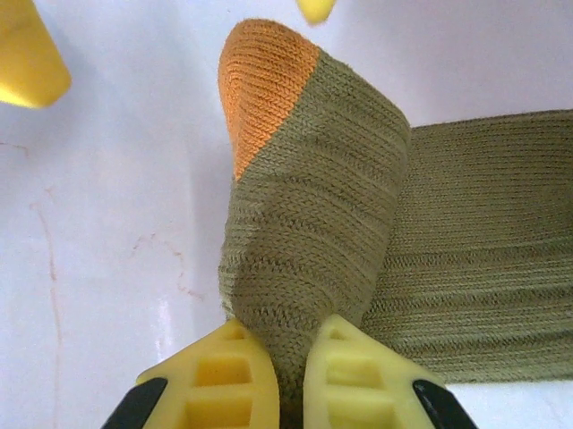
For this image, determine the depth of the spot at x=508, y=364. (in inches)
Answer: 4.0 inches
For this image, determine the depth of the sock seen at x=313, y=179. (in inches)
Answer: 3.4 inches
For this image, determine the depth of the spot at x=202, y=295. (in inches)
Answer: 4.9 inches
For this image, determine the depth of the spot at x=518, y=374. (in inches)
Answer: 4.0 inches
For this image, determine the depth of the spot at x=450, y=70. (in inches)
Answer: 5.7 inches
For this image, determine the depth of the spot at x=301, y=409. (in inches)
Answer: 2.5 inches
